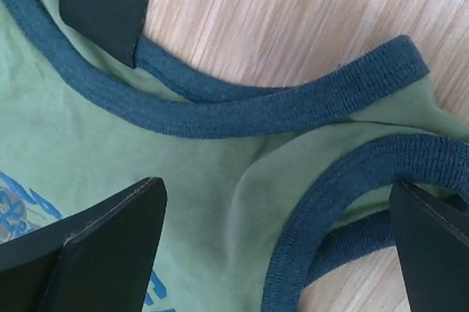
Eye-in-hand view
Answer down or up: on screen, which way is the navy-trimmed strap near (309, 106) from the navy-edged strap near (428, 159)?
Up.
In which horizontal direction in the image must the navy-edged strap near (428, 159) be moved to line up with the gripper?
Left.
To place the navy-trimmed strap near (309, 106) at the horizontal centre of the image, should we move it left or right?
Left.
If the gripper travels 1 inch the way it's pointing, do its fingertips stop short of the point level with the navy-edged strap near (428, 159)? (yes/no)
No.
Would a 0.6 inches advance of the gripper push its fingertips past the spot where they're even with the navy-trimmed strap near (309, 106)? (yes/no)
No.
